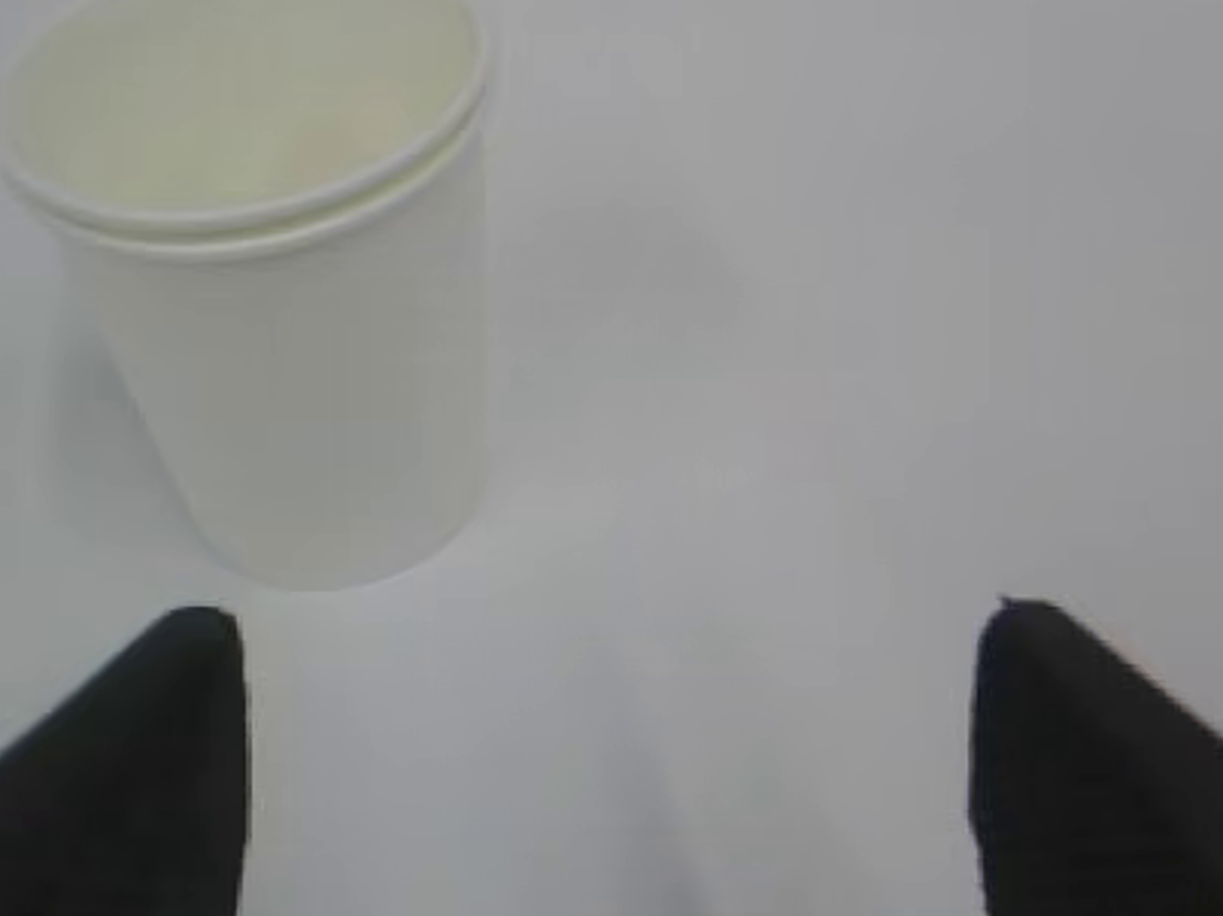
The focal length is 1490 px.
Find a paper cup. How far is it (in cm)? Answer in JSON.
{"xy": [241, 138], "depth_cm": 24.6}
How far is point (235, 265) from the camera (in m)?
0.195
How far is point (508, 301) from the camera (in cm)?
30.3
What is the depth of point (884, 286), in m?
0.300
